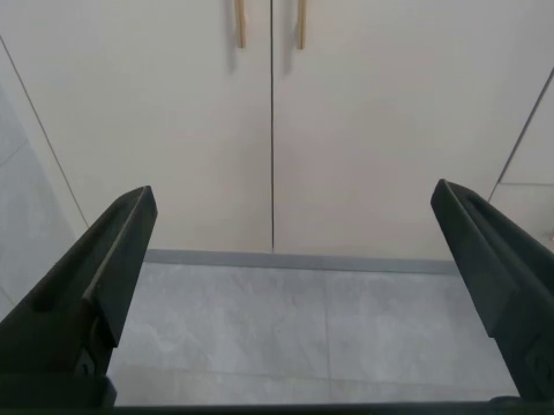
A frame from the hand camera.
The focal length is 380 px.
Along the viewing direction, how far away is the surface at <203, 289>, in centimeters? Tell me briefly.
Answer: Approximately 88.2 centimetres.
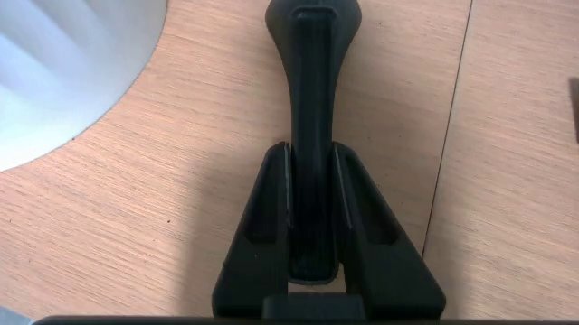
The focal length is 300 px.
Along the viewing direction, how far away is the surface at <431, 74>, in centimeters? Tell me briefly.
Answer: Approximately 13.9 centimetres.
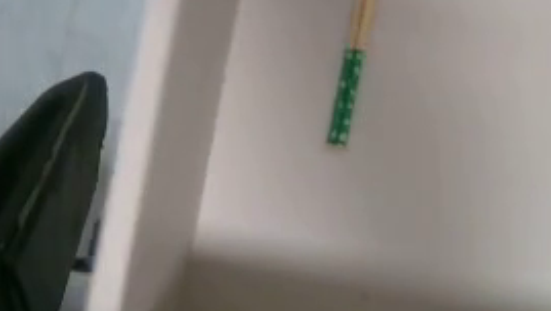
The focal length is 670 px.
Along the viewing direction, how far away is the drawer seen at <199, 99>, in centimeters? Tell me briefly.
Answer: Approximately 46.4 centimetres.
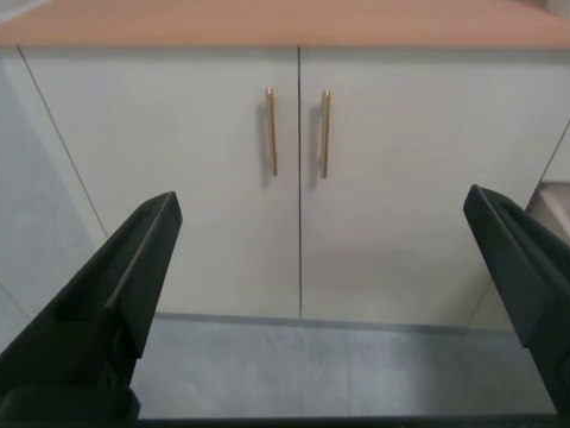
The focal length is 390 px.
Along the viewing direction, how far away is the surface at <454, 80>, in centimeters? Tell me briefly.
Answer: Approximately 52.1 centimetres.
